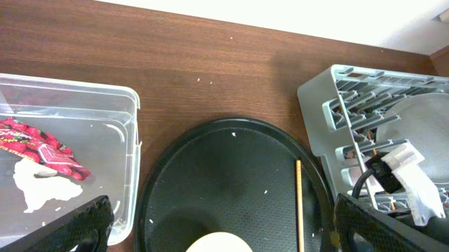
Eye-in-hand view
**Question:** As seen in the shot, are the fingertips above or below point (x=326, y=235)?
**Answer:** above

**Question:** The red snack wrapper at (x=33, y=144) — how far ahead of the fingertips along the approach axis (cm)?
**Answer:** 18.6 cm

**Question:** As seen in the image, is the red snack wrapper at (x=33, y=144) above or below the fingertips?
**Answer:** above

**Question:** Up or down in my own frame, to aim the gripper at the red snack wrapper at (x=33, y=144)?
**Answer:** down

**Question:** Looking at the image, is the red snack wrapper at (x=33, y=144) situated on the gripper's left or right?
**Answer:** left

